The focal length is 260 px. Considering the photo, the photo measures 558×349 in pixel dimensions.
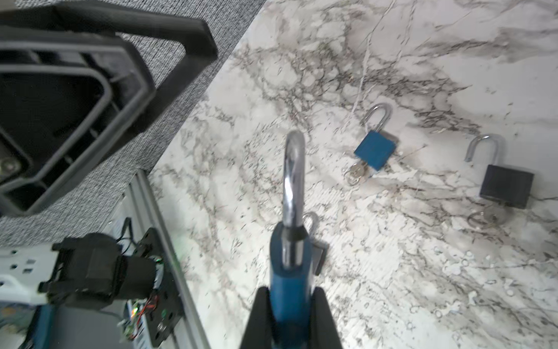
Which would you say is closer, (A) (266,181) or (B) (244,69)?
(A) (266,181)

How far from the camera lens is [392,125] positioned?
29.6 centimetres

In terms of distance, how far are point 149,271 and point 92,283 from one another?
88 millimetres

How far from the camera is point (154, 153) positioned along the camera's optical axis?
70.1 centimetres

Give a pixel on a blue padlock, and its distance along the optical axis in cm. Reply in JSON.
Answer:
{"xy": [289, 294], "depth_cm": 7.5}

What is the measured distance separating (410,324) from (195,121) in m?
0.543

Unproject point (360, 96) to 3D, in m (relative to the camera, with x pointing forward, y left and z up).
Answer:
(0.339, -0.114, 0.102)

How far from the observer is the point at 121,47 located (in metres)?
0.081

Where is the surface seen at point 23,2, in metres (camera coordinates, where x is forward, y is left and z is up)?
(0.465, 0.450, 0.287)

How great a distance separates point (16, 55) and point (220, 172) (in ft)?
1.280

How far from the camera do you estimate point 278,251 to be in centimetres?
7.6

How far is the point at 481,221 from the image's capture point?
8.49 inches

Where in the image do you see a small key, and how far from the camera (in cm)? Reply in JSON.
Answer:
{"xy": [357, 174], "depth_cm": 30.0}

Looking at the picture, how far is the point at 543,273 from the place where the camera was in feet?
0.601

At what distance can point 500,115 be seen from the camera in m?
0.229

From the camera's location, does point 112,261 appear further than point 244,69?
No

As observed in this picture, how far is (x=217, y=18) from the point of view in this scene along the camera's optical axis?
2.087 ft

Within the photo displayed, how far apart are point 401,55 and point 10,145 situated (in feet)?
1.210

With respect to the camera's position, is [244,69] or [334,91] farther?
[244,69]
